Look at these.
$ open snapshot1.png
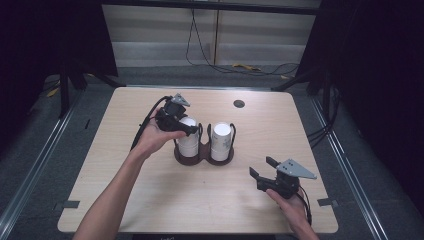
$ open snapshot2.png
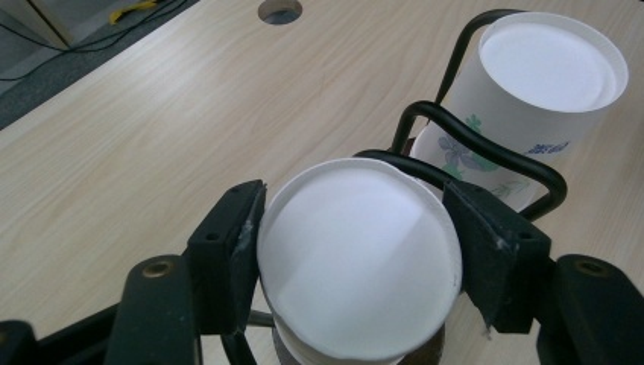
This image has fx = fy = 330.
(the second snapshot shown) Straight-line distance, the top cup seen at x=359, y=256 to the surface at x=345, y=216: 1.1 cm.
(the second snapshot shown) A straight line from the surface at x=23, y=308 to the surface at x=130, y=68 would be 22.5 cm long.
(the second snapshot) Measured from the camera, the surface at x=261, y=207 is 9.4 cm away.
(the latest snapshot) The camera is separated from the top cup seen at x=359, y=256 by 8.1 cm.
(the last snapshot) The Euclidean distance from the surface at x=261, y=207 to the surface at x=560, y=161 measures 27.4 cm.
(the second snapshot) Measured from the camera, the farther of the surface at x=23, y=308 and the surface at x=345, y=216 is the surface at x=23, y=308.
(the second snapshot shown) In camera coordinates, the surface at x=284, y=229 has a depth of 8.5 cm.
